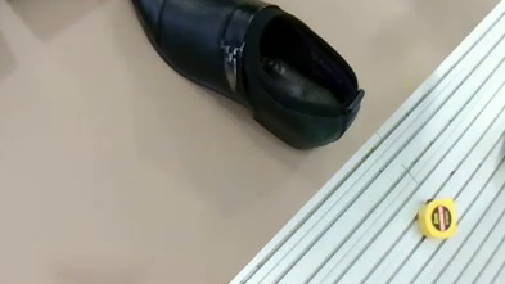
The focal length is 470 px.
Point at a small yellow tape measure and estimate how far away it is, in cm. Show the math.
Pixel: (436, 217)
Edges: (436, 199), (436, 238)
Size in pixels = 238 - 199 = 39 px
True size ~ 5.7 cm
Distance = focal length * true size / size in pixels = 470 * 5.7 / 39 = 68.7 cm
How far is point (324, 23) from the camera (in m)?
0.510
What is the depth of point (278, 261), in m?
0.598
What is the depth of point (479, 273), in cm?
71.6
